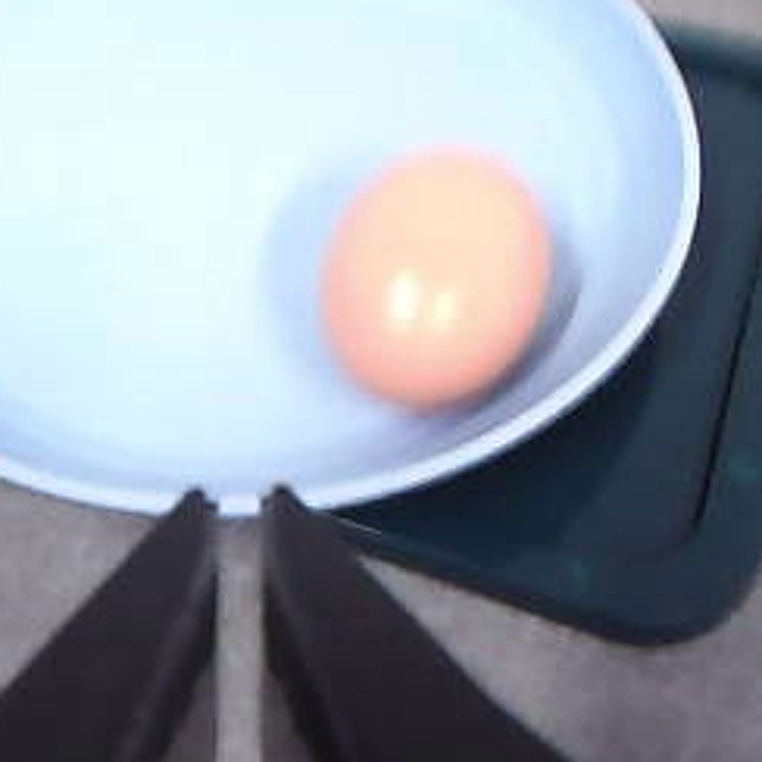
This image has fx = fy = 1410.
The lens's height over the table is 25.1 centimeters.
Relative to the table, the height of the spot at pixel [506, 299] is 4.0 centimeters.
